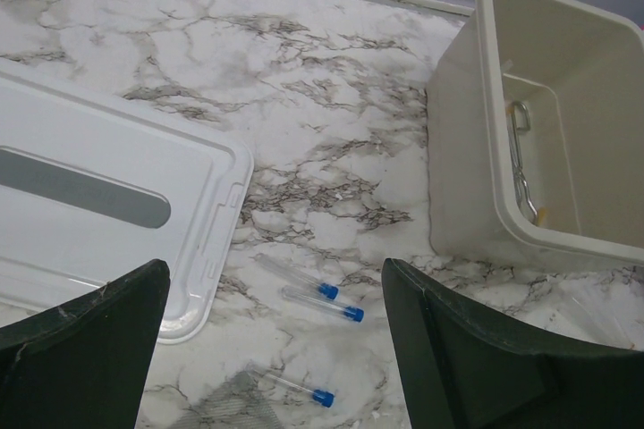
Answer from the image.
Operator: Can you see if the white lid at (47,179) is left of the fingertips? Write 1 for yes and 0 for no.
Robot: 1
Operator: The white lid at (47,179) is how far from the camera? Give it in metres.
Robot: 0.345 m
